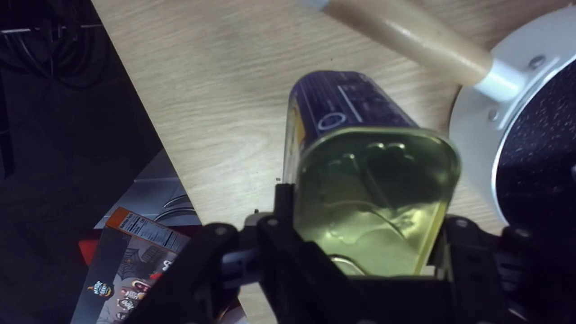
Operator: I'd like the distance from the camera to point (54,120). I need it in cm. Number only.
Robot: 108.1
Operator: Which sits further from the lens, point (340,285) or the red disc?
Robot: not in this picture
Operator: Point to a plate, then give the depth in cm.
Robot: can't see any plate
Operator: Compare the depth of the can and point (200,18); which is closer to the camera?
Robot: can
